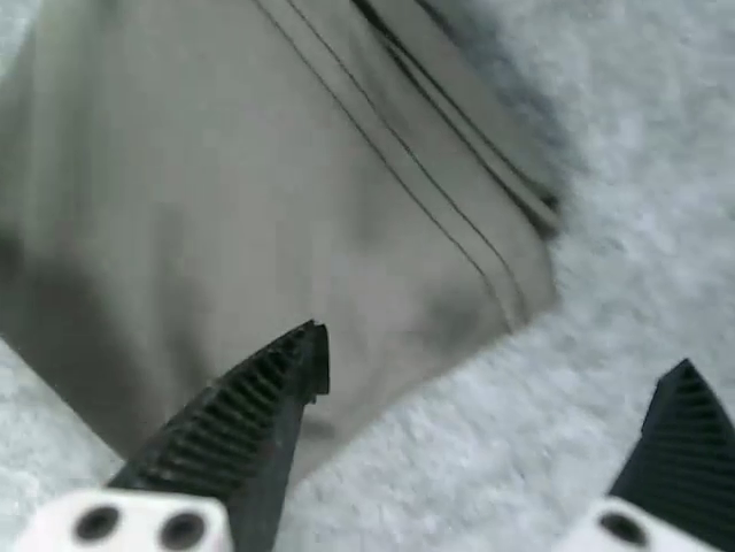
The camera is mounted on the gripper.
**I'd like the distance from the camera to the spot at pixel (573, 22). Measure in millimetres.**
139 millimetres

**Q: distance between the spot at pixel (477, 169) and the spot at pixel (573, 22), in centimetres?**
5 centimetres

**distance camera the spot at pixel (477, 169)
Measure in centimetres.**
16 centimetres

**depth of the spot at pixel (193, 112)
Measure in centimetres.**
17 centimetres

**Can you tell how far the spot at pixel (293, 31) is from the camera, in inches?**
6 inches

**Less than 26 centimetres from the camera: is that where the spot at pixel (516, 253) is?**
Yes

